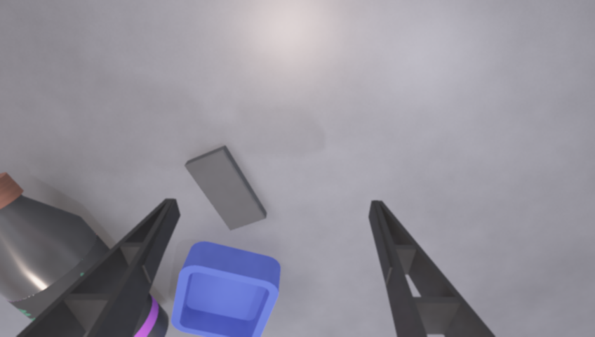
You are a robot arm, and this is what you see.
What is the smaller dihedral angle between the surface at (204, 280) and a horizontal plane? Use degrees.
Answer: Approximately 0°
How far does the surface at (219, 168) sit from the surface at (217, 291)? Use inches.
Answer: Approximately 4.4 inches
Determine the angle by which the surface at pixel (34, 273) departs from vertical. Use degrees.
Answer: Approximately 55°
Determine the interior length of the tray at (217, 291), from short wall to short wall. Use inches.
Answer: Approximately 2.5 inches
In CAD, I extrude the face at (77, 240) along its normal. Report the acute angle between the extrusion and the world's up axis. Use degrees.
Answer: Approximately 89°
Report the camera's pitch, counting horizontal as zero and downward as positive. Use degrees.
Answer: Approximately 60°
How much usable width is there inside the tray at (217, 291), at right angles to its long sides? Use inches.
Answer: Approximately 2.2 inches
